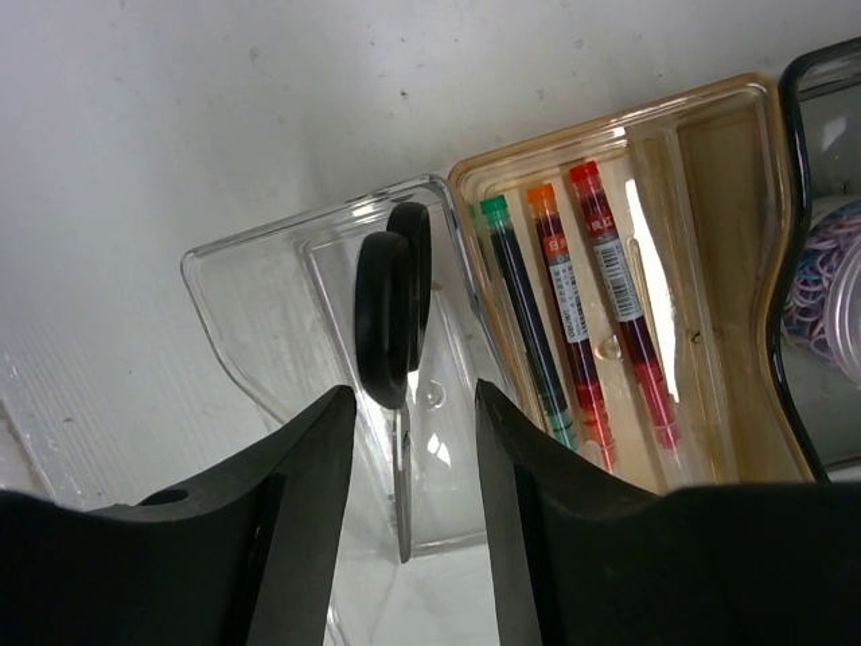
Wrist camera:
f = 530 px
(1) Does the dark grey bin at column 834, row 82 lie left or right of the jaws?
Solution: right
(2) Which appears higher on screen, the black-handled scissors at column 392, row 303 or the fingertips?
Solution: the black-handled scissors at column 392, row 303
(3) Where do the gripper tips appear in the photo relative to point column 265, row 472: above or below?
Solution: above
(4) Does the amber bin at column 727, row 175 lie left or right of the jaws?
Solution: right
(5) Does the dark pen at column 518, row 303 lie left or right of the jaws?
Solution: right
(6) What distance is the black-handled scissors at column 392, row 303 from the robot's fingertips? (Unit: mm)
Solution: 43 millimeters
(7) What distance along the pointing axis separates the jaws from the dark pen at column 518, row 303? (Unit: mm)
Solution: 52 millimeters
